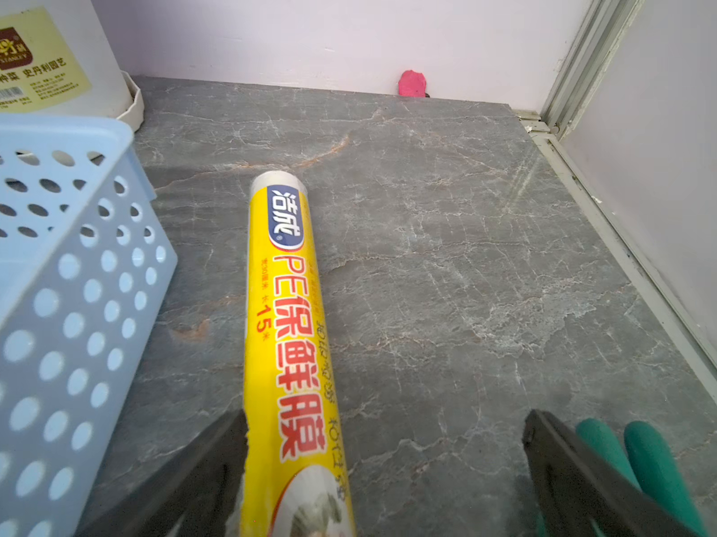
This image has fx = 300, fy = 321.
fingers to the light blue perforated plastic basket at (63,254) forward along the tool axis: 3.5 cm
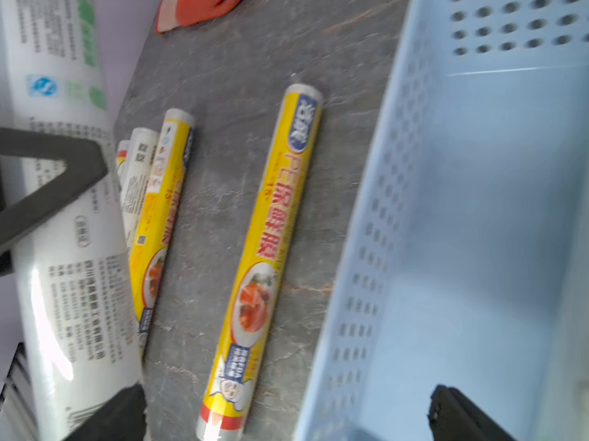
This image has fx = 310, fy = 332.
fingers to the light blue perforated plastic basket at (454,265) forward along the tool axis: 12.7 cm
